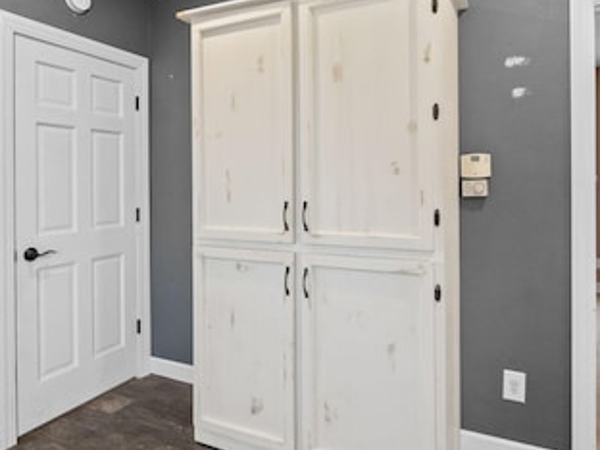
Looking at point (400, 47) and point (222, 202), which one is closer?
point (400, 47)

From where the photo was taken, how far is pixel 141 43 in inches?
119

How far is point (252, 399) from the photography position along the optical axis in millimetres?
2205

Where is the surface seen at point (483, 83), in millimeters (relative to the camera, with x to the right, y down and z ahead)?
(863, -671, 2079)

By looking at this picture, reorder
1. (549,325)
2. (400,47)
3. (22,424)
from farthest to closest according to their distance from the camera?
(22,424) → (549,325) → (400,47)

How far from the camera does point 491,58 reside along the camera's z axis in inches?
81.0

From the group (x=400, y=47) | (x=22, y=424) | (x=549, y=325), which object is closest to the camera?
(x=400, y=47)

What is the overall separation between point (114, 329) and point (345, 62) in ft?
7.34

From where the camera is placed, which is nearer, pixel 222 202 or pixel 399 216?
pixel 399 216

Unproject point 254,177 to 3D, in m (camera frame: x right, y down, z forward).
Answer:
(-0.20, -0.23, 2.09)

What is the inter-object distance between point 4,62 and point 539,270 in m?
2.71

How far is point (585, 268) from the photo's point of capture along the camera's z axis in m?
1.94

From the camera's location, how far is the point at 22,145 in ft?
7.76

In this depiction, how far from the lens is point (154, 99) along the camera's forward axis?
10.1 ft

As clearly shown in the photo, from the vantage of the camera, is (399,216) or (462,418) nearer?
(399,216)

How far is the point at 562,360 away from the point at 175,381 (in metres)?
2.29

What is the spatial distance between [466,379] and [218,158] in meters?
1.58

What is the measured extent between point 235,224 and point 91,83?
1.36 m

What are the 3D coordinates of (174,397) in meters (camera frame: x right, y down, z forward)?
(-0.76, 1.03, 2.93)

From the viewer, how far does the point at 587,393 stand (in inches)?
77.9

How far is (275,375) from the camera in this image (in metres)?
2.13

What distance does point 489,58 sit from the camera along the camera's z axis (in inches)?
81.1

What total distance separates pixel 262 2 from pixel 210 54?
0.36m
